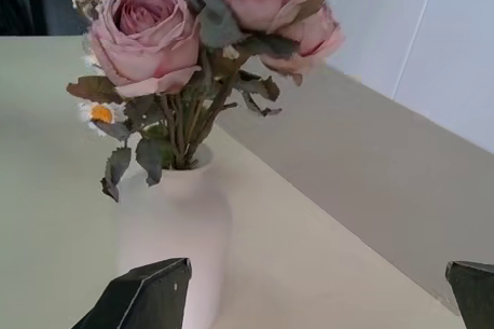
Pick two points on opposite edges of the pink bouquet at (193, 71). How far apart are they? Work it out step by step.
Real span ≈ 12.6 cm
Opposite edges: (67, 87), (326, 56)
Apparent span = √((326 − 67)² + (87 − 56)²) = 261 px
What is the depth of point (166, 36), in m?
0.176
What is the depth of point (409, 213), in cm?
53.2
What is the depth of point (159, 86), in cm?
18.8
